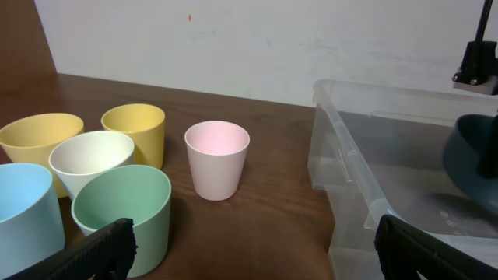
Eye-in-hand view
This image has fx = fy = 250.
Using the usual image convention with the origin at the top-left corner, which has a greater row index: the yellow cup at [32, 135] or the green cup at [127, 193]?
The green cup.
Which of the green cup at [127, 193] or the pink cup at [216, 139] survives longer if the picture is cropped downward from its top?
The green cup.
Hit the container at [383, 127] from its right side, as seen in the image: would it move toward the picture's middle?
Yes.
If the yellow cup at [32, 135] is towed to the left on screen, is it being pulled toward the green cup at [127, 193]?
No.
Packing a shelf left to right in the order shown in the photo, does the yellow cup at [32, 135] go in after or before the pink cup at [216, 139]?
Before.
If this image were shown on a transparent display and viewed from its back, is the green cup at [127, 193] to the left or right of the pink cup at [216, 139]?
Right.
